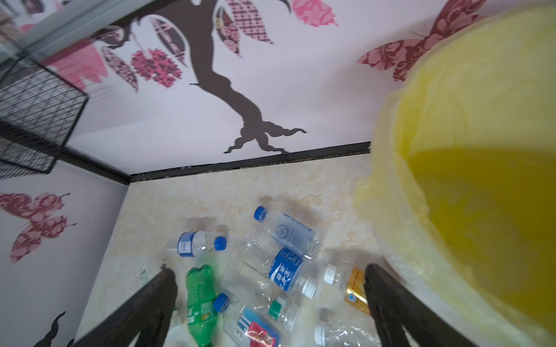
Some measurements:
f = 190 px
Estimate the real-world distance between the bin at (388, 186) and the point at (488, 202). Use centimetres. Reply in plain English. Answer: The distance of the bin at (388, 186) from the point at (488, 202) is about 36.3 cm.
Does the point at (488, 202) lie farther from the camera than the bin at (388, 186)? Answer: Yes
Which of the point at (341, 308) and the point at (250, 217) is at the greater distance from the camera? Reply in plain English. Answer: Comparing the point at (341, 308) with the point at (250, 217), the object at greater depth is the point at (250, 217).
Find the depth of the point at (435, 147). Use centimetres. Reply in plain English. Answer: From the lens, the point at (435, 147) is about 31.2 cm away.
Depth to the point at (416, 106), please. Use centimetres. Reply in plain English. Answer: The camera sees the point at (416, 106) at a depth of 21.2 cm.
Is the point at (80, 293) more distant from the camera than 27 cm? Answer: Yes
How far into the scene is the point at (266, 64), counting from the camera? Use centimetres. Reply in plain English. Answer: The range from the camera to the point at (266, 64) is 35.1 cm.
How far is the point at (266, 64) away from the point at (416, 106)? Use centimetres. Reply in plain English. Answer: A string stretched from the point at (266, 64) to the point at (416, 106) would measure 24.2 cm.
